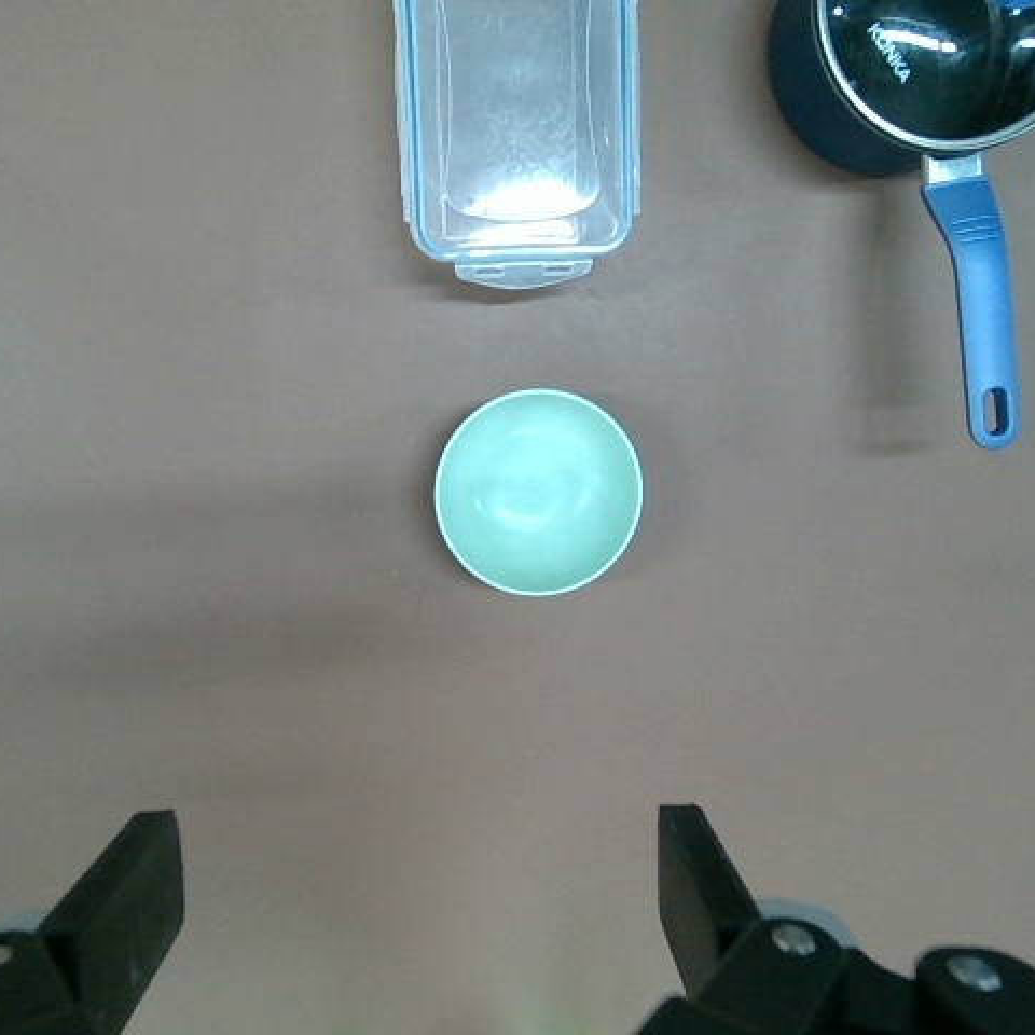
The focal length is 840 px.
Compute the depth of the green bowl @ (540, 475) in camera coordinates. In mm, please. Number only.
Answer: 581
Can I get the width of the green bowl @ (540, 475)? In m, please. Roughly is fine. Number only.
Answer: 0.13
